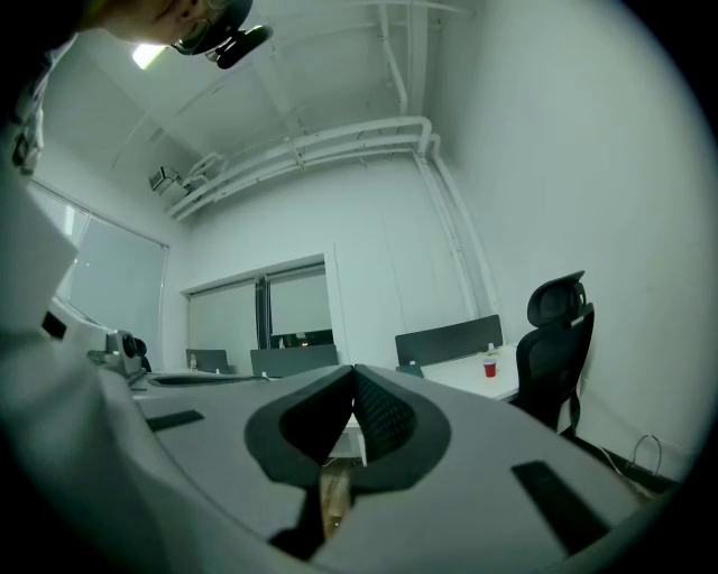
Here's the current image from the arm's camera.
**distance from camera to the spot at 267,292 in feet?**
The camera is separated from the spot at 267,292 by 5.5 ft.

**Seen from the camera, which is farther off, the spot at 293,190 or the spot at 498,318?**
Depth comparison of the spot at 293,190 and the spot at 498,318: the farther is the spot at 293,190.

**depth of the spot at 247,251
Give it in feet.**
The z-distance from the camera to the spot at 247,251 is 5.3 ft.

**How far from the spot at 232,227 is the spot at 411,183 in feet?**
From the spot at 411,183 to the spot at 232,227 it is 7.0 ft.

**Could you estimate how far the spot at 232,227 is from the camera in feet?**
The scene depth at the spot at 232,227 is 5.8 ft.

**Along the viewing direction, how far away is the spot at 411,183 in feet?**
The depth of the spot at 411,183 is 5.1 ft.

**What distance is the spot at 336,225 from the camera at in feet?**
The photo places the spot at 336,225 at a depth of 5.1 ft.

